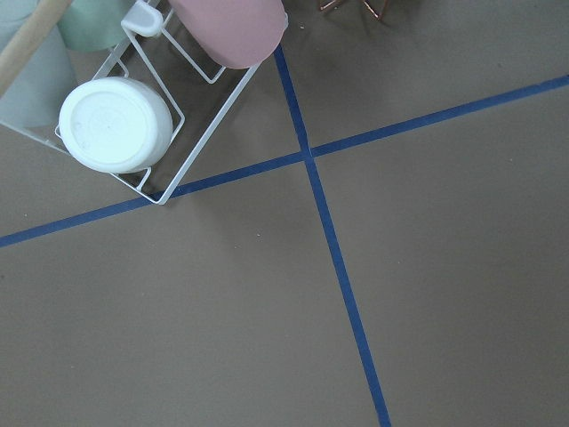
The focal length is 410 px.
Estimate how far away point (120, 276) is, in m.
0.403
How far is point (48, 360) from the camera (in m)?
0.399
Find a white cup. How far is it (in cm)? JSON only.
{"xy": [116, 122], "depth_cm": 25.3}
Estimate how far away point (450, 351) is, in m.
0.380
